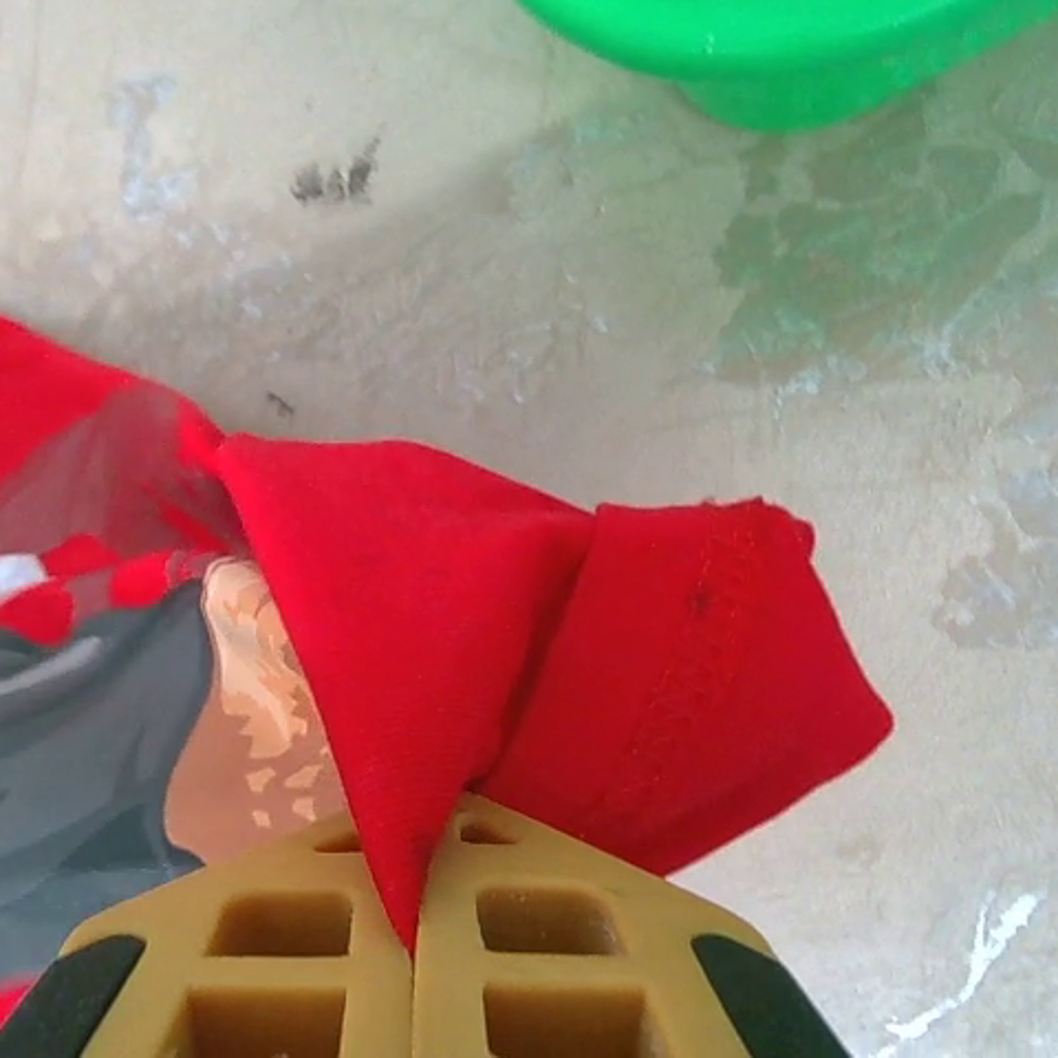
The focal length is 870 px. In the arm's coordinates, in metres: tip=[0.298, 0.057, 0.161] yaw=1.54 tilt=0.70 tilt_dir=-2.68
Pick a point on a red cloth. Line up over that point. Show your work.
Red cloth: at (642, 677)
Going straight down, the gripper lands at: (628, 721)
Gap right in the picture ≈ 0.021 m
Gap up in the picture ≈ 0.017 m
Picture right, in the arm's axes = (cos(yaw), sin(yaw)) = (cos(1.54), sin(1.54)) = (0.031, 1.000)
Picture up, in the arm's axes = (-sin(yaw), cos(yaw)) = (-1.000, 0.031)
Move = gap right * picture right + gap up * picture up = 0.021 * (0.031, 1.000) + 0.017 * (-1.000, 0.031) = (-0.016, 0.022) m
New position = tip + move = (0.298, 0.057) + (-0.016, 0.022) = (0.282, 0.079) m
Length of the move = sqrt((-0.016)^2 + 0.022^2) = 0.027 m
Lined up before moving (within 0.02 m)? 0.027 >= 0.02, so no
